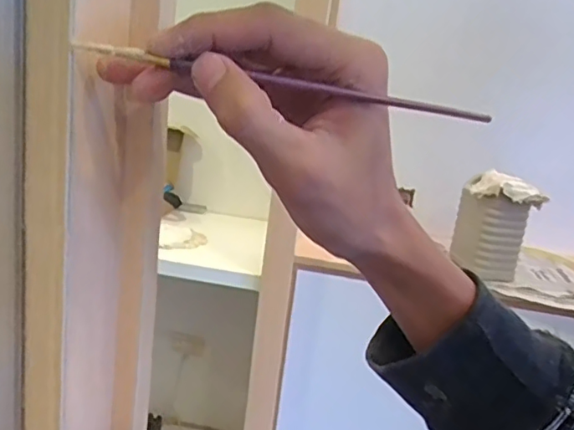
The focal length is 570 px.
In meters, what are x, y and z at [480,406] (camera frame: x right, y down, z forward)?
(0.094, 0.093, 0.275)

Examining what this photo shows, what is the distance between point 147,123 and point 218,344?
1771mm

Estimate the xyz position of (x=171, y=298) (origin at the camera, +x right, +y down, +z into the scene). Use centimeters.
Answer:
(-39.7, 28.5, 193.8)

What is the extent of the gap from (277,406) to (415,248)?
50.38 inches

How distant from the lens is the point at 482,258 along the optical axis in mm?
1329

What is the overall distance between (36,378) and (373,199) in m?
0.169

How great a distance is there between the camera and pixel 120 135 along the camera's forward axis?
0.267m

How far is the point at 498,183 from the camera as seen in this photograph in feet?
4.094

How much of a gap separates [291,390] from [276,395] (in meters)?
0.043

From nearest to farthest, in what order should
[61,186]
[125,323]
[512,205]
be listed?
[61,186] < [125,323] < [512,205]

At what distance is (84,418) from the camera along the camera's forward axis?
27.8 cm

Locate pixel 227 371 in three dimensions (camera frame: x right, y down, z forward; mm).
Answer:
(-207, 541, 1960)

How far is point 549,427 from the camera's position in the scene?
0.876 feet

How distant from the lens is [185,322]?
76.85 inches

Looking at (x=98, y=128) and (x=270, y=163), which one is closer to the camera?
(x=270, y=163)

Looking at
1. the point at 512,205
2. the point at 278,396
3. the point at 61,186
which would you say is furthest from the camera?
the point at 278,396

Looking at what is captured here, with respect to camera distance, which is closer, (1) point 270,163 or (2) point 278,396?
(1) point 270,163

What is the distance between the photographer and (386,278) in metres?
0.265

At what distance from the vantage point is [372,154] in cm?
23.2

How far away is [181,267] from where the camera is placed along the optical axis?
4.387ft

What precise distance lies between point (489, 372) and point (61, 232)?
0.204 m

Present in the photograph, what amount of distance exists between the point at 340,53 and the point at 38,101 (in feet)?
0.395
